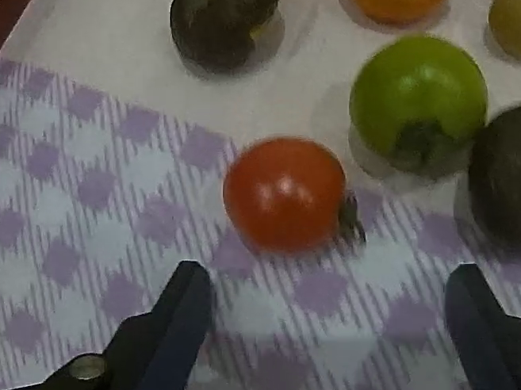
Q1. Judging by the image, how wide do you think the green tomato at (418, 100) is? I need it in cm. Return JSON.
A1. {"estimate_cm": 3.5}

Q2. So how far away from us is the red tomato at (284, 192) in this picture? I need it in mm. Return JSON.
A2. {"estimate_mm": 116}

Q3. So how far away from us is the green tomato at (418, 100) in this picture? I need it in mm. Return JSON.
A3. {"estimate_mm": 120}

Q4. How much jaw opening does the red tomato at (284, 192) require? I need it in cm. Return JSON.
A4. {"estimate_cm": 3.0}

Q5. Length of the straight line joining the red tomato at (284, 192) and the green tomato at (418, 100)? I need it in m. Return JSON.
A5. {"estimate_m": 0.040}

